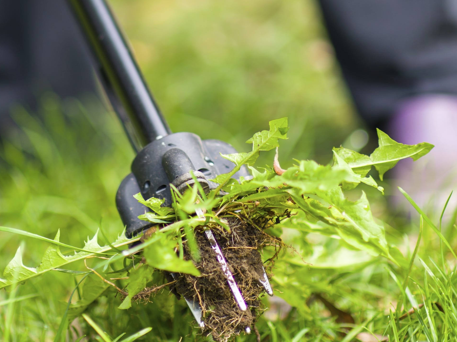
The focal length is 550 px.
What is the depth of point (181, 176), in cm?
36.5
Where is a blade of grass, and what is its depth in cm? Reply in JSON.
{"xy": [41, 239], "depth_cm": 38.5}
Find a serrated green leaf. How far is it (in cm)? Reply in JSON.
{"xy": [46, 263], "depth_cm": 37.2}
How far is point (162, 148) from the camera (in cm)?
38.8
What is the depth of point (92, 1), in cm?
52.0
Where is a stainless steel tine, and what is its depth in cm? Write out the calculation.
Location: (223, 266)
Endpoints: (198, 209), (244, 309)
Size in pixels = √((244 - 198)² + (309 - 209)²) = 110 px
True size ≈ 7.2 cm
Distance = focal length · true size / size in pixels = 550 · 7.2 / 110 = 36.0 cm
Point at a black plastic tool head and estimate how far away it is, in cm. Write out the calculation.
Location: (170, 171)
Endpoints: (117, 205), (225, 142)
Size in pixels = √((225 - 117)² + (205 - 142)²) = 125 px
True size ≈ 8.9 cm
Distance = focal length · true size / size in pixels = 550 · 8.9 / 125 = 39.2 cm
